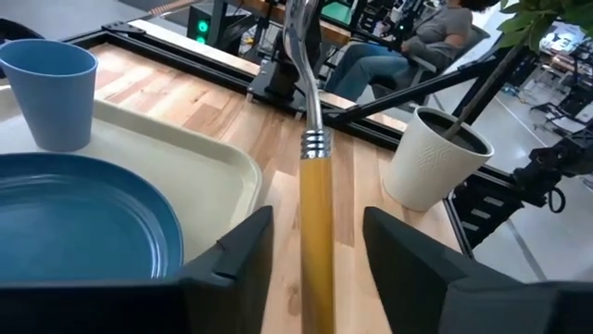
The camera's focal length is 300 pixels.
Query: How far left or right of the fingertips is the orange handle seen at (315, 233), in millimetres? No need to be exact. Leave out the unit. Positive means right.
Result: -5
